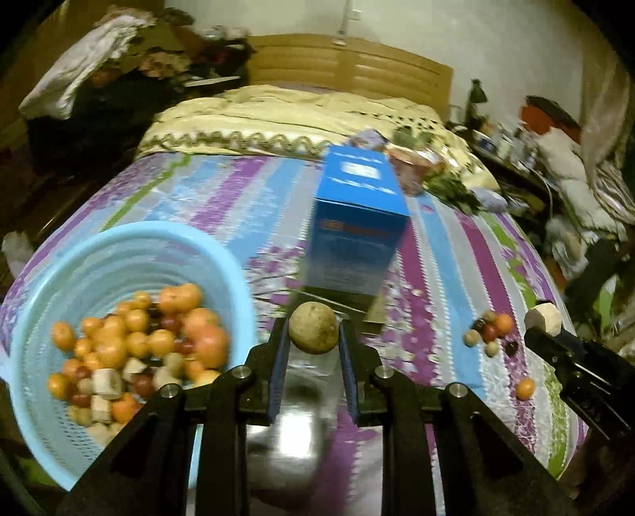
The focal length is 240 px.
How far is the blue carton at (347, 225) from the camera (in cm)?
20.8
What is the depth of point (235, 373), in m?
0.075
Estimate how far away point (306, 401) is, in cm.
16.1
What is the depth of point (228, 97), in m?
1.063
